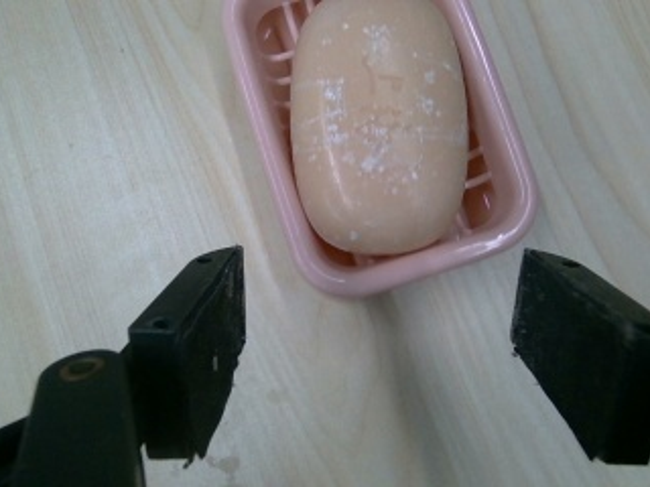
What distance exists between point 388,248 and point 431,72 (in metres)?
0.057

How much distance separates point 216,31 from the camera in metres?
0.188

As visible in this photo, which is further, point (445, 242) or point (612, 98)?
point (612, 98)

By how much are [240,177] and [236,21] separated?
0.058 m

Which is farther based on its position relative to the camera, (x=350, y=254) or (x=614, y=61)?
(x=614, y=61)

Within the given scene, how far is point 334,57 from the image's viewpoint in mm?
139

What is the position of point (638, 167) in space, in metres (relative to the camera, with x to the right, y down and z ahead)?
(0.127, -0.031, 0.175)

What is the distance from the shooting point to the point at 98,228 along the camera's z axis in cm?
18.1

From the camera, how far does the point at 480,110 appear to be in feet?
0.499

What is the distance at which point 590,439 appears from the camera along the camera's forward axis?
0.069m

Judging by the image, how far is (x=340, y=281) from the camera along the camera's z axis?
141mm

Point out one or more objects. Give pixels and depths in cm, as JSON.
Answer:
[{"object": "pink soap dish", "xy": [504, 191], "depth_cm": 14.9}, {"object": "peach soap bar", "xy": [376, 122], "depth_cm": 13.5}]

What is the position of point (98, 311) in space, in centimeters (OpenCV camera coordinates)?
(-9.0, 2.7, 17.8)

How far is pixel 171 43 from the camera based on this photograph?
18.8 cm

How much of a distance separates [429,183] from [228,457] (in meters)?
0.127

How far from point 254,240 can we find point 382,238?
61mm

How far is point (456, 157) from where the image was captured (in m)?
0.138
